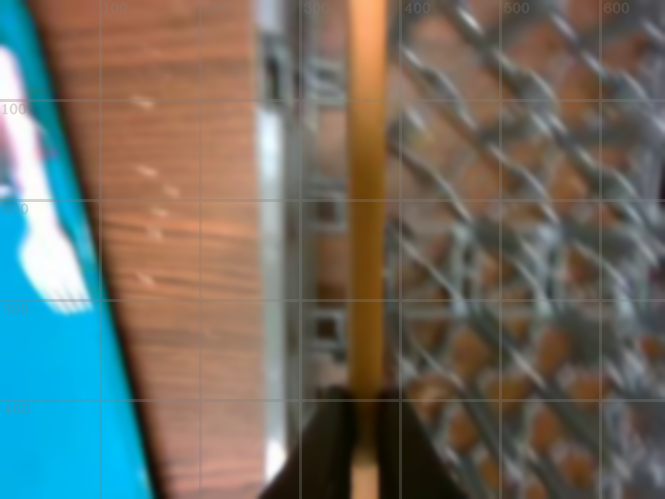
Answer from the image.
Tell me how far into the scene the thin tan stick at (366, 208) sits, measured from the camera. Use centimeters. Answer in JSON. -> {"estimate_cm": 8.0}
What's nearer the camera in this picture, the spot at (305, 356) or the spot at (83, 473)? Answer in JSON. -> {"estimate": "spot at (305, 356)"}
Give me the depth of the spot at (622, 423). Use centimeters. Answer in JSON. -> {"estimate_cm": 28.4}
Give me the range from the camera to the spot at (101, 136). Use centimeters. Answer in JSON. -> {"estimate_cm": 27.3}
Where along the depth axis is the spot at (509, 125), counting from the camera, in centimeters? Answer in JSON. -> {"estimate_cm": 26.0}
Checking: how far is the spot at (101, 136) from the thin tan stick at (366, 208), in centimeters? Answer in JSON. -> {"estimate_cm": 24.7}
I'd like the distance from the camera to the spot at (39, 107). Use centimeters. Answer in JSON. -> {"estimate_cm": 26.4}
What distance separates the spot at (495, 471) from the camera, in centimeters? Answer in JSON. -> {"estimate_cm": 29.6}
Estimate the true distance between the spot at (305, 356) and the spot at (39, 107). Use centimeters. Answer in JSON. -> {"estimate_cm": 20.7}
